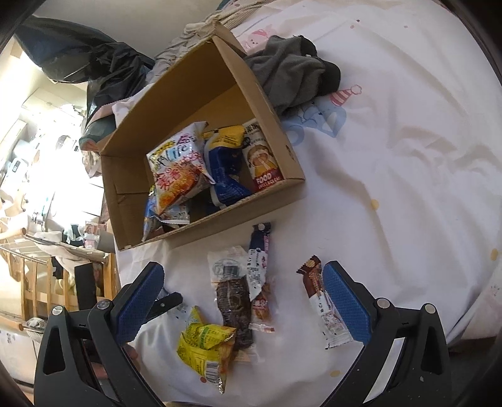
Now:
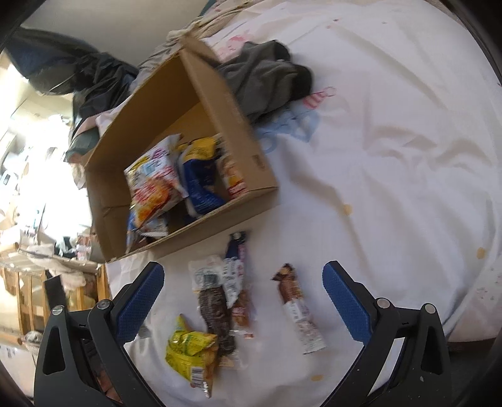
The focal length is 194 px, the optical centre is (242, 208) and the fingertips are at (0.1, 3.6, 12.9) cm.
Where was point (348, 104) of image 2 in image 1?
[374, 102]
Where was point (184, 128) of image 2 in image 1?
[209, 117]
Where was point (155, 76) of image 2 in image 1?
[183, 62]
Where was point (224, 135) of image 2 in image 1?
[260, 122]
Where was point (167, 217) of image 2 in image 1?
[189, 205]
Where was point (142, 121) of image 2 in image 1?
[165, 106]
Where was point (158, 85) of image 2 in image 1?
[186, 70]
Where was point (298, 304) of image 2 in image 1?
[325, 297]
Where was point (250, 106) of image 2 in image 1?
[278, 98]
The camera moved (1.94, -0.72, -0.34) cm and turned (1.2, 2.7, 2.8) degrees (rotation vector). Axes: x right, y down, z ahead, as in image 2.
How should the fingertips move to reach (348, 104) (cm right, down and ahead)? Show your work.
Same point in image 1: (374, 102)
Lens distortion: too large to triangulate
Depth by eye ≈ 18.7 cm
Right of the camera ≈ 13.0 cm
Down from the camera ≈ -12.9 cm
From the fingertips = (right, down, depth) - fingertips = (13.0, -12.9, 18.7) - (0.1, 3.6, 12.9) = (12.9, -16.5, 5.8) cm
Between the fingers? no
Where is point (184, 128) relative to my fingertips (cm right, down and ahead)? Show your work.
Same point in image 1: (209, 117)
Lens distortion: too large to triangulate
Depth by eye ≈ 27.6 cm
Right of the camera ≈ -9.1 cm
Down from the camera ≈ -12.5 cm
From the fingertips = (right, down, depth) - fingertips = (-9.1, -12.5, 27.6) - (0.1, 3.6, 12.9) = (-9.2, -16.1, 14.7) cm
Between the fingers? no
